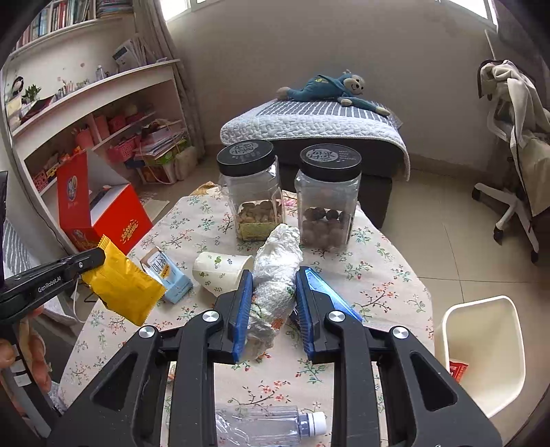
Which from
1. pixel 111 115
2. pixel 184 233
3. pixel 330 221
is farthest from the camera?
pixel 111 115

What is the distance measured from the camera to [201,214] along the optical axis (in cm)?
47.2

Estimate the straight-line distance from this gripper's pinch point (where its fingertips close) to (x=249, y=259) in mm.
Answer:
185

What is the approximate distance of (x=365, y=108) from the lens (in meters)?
0.60

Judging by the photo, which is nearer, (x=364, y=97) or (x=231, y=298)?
(x=231, y=298)

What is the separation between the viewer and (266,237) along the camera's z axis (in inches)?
15.27

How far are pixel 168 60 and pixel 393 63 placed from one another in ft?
3.98

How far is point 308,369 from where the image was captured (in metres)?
0.22

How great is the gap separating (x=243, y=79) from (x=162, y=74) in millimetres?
474

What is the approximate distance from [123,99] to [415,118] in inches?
65.52

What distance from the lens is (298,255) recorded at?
12.9 cm

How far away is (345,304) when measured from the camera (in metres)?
0.24

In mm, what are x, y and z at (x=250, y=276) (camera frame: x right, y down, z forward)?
(-14, 29, 119)

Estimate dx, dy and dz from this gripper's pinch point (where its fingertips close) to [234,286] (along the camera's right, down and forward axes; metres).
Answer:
(-0.057, 0.048, 0.150)

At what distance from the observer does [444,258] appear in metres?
0.58

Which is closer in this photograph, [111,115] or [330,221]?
[330,221]

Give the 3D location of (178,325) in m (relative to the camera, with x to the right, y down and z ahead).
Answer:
(-0.152, 0.157, 0.281)

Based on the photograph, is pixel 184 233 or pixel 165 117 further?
pixel 165 117

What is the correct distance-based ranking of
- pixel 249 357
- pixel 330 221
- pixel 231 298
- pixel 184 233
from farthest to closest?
1. pixel 184 233
2. pixel 330 221
3. pixel 249 357
4. pixel 231 298

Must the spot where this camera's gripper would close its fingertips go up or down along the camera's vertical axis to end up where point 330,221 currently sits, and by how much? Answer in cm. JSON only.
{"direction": "up", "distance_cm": 4.2}

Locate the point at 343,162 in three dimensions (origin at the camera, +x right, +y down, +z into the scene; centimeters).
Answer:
(9.3, -8.6, 27.3)

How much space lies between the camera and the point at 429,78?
2.137ft

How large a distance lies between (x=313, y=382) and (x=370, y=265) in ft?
0.68

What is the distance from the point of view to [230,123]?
0.65 meters

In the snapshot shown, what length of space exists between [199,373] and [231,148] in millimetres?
337

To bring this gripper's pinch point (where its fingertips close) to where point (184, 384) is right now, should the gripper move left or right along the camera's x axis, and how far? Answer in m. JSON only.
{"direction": "left", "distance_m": 0.027}

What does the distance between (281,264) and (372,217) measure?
0.62 metres
